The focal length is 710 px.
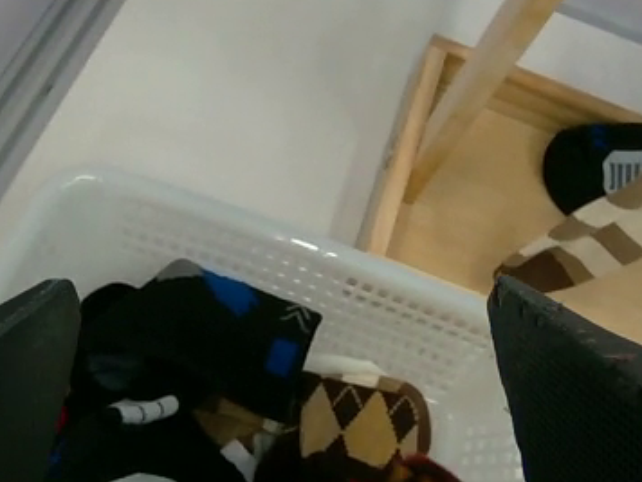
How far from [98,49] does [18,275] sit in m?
0.265

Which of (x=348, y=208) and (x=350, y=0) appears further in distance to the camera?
(x=350, y=0)

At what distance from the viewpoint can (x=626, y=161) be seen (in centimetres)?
60.2

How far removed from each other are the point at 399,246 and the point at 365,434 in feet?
0.557

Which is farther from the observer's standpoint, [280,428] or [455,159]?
[455,159]

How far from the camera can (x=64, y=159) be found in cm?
53.6

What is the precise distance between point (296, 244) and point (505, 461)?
0.187m

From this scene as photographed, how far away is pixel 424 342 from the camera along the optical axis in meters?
0.473

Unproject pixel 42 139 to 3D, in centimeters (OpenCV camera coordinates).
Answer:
(-22.0, -8.0, 53.9)

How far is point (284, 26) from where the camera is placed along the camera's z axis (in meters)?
0.641

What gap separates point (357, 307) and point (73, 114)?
0.282m

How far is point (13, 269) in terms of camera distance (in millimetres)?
389

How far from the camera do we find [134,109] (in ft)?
1.866

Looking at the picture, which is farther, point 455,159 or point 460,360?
point 455,159

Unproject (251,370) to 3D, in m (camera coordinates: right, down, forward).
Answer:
(-0.044, 0.081, 0.443)

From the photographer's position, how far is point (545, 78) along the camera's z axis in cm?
61.8

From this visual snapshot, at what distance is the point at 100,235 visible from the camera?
1.483ft

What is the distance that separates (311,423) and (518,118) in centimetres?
35.4

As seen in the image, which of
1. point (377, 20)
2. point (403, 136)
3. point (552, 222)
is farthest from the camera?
point (377, 20)

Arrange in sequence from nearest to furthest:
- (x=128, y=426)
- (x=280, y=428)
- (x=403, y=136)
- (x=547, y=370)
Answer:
(x=547, y=370) → (x=128, y=426) → (x=280, y=428) → (x=403, y=136)

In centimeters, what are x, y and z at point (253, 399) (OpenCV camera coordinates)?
(-4.3, 9.9, 44.3)

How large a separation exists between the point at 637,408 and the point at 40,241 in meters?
0.379

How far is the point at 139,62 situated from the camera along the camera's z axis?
23.20 inches
